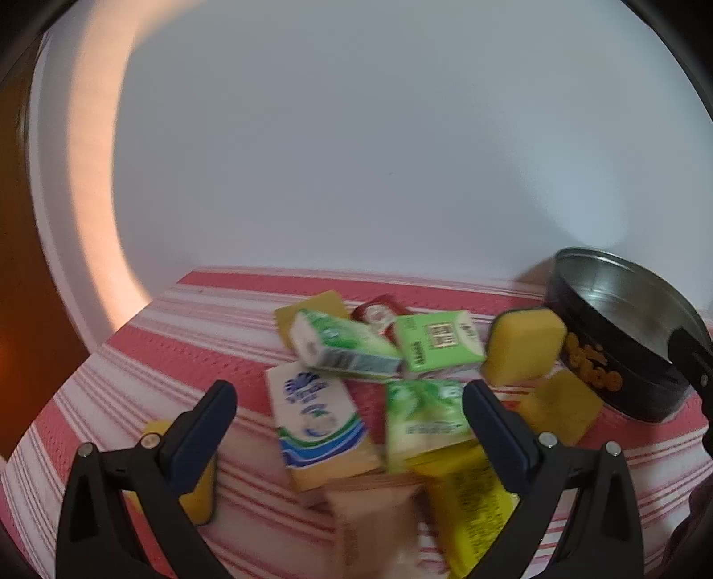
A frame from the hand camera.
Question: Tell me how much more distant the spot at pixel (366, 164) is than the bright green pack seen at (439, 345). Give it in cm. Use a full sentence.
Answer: The depth of the spot at pixel (366, 164) exceeds that of the bright green pack seen at (439, 345) by 10.4 cm.

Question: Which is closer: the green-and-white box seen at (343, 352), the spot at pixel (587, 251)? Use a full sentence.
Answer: Between the spot at pixel (587, 251) and the green-and-white box seen at (343, 352), the nearer to the camera turns out to be the green-and-white box seen at (343, 352).

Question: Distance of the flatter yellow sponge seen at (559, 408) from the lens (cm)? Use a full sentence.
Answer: The depth at the flatter yellow sponge seen at (559, 408) is 15.7 cm.

